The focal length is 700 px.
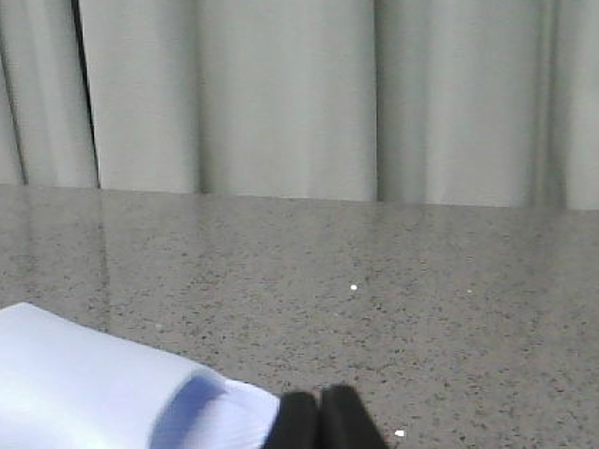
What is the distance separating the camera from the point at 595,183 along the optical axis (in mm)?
610

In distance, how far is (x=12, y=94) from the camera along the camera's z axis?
0.671 metres

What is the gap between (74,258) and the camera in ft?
1.609

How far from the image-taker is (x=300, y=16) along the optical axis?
1.981ft

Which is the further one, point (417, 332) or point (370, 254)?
point (370, 254)

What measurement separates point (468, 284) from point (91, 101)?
388 mm

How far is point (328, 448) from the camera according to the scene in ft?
0.298

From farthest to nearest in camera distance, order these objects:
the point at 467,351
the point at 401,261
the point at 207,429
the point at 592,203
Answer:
the point at 592,203, the point at 401,261, the point at 467,351, the point at 207,429

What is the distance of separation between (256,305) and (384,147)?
271 millimetres

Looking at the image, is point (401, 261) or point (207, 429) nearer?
point (207, 429)

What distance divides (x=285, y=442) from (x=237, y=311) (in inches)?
12.52

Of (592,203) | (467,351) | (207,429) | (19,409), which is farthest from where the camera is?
(592,203)

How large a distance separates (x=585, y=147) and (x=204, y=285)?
363 millimetres

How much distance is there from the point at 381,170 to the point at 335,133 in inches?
2.23

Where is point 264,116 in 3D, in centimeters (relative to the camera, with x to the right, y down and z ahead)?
(-3.2, -9.9, 64.4)

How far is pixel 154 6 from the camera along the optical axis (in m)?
0.612

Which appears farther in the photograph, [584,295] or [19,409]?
[584,295]

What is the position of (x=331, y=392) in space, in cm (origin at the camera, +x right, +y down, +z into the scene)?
(0.5, 2.7, 11.1)

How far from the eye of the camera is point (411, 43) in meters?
0.606

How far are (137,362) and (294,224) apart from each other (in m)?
0.315

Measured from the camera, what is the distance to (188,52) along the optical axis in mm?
634

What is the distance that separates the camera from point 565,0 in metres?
0.585

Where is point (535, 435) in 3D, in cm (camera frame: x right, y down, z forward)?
(9.9, 8.9, 28.9)
